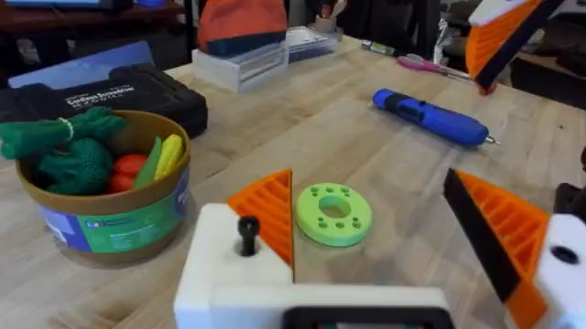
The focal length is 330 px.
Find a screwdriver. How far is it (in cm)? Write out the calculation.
Position in the image: (430, 117)
Endpoints: (373, 96), (497, 143)
Span in pixels = √((497 − 373)² + (143 − 96)²) = 133 px
Physical span ≈ 23.2 cm
Distance from the camera = focal length × physical span / span in pixels = 330 × 23.2 / 133 = 57.6 cm
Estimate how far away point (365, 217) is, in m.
0.377
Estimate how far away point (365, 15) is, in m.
1.721
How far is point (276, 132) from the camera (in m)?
0.538
